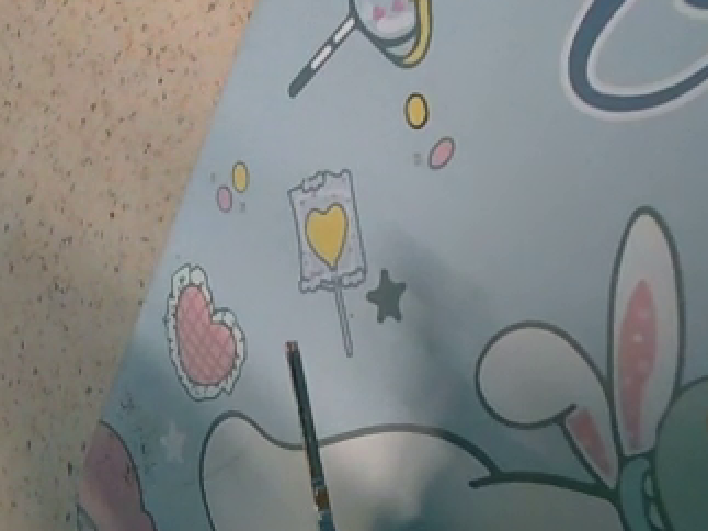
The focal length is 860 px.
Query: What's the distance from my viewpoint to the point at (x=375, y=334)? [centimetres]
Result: 10.1 cm
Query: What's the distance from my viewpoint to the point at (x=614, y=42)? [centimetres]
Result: 8.2 cm
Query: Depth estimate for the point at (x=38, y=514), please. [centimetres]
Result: 29.5 cm
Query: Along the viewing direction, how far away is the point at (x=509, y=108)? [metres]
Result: 0.089 m
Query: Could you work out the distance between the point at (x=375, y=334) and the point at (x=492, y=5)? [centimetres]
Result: 3.9 cm
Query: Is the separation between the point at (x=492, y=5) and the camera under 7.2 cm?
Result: No
